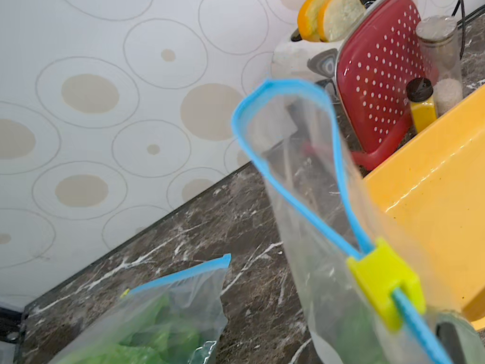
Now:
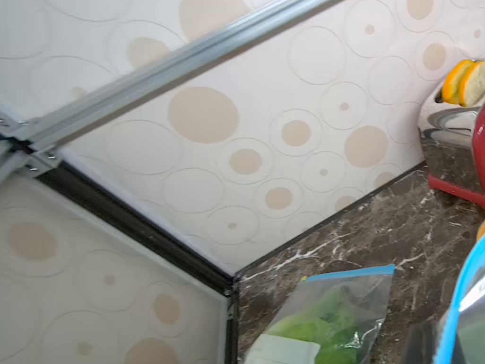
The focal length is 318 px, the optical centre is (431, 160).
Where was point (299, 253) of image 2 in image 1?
[125, 262]
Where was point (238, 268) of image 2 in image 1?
[30, 298]
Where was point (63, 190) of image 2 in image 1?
out of view
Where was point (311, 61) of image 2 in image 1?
out of view
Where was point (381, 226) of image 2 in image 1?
[242, 209]
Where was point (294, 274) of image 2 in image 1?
[116, 291]
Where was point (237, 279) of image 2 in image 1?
[26, 314]
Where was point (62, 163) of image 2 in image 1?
out of view
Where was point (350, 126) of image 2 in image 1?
[184, 84]
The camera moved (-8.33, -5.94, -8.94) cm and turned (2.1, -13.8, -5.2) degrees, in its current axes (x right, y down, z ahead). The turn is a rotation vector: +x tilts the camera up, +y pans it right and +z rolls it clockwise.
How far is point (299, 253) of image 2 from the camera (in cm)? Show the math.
Match in image 1: (125, 262)
Lens distortion: small, but non-square pixels can throw off triangulation
Depth ≈ 72.2 cm
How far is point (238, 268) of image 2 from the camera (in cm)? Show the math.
Match in image 1: (30, 298)
Lens distortion: small, but non-square pixels can throw off triangulation
Depth ≈ 76.6 cm
